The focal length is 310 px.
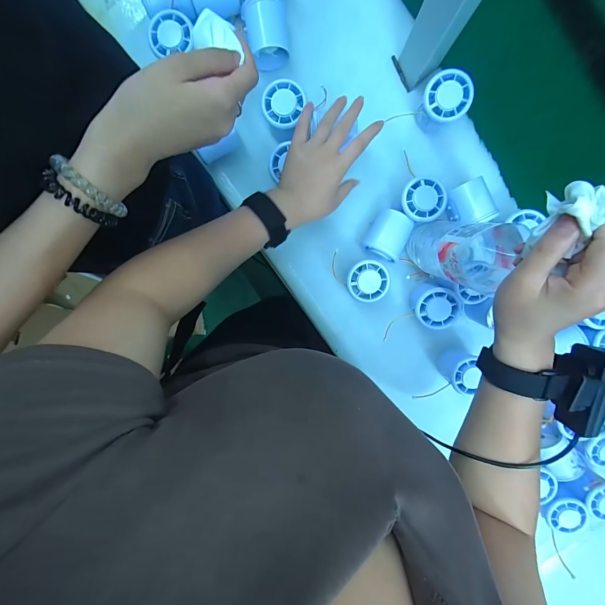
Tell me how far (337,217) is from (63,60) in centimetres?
32.2

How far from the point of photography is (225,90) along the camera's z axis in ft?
0.717

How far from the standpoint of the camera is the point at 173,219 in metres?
0.320

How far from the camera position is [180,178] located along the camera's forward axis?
324 mm

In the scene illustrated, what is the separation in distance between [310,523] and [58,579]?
0.274ft

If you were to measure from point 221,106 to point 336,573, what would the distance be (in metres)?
0.279

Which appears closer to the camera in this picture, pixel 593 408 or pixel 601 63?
pixel 593 408

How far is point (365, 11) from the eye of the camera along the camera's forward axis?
0.411m

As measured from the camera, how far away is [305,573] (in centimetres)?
11.2

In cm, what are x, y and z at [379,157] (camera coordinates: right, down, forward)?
(10.4, -19.7, 41.6)

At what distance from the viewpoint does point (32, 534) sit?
0.082 m

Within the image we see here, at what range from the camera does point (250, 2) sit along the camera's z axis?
373 mm

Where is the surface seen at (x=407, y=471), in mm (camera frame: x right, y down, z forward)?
(64, 103, 185)

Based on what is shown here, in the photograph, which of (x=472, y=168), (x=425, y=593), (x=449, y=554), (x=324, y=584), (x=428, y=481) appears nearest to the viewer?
(x=324, y=584)

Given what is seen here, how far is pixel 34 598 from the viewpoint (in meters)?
0.075

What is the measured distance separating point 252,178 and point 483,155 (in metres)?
0.331

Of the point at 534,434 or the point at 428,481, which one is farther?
the point at 534,434

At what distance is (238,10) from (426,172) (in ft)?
1.043

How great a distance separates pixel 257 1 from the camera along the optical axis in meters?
0.371

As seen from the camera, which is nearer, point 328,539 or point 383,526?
point 328,539

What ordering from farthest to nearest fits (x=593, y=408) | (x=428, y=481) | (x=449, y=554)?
(x=593, y=408) → (x=428, y=481) → (x=449, y=554)

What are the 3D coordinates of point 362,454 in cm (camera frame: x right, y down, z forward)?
(3.3, 8.5, 16.9)
